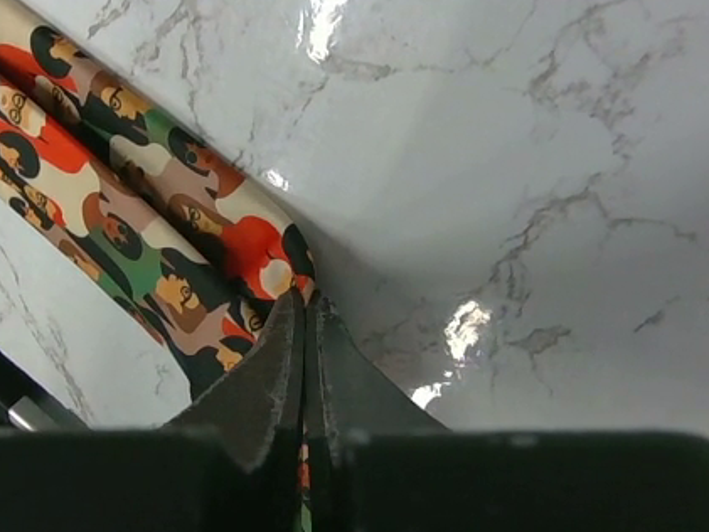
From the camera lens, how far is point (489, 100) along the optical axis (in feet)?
0.379

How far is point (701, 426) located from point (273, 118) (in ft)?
0.342

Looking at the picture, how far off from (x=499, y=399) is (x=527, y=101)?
6.9cm

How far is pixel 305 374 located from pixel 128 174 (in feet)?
0.294

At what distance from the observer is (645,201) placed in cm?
11.2

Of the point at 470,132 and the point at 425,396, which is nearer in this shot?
the point at 470,132

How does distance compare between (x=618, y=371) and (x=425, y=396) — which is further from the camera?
(x=425, y=396)

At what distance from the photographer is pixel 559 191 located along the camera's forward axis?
0.118 metres

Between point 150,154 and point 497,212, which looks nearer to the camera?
point 497,212

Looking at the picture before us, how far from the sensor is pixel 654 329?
0.124 metres

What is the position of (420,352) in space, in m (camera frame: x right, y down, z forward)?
(0.015, 0.020, 0.155)

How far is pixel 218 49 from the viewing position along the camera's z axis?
0.452 ft

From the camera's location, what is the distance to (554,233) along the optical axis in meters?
0.123

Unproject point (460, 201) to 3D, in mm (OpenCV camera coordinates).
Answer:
(21, -13, 129)

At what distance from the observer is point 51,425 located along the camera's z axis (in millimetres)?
304

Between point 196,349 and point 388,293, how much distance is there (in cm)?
5.6

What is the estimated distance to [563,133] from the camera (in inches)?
4.43
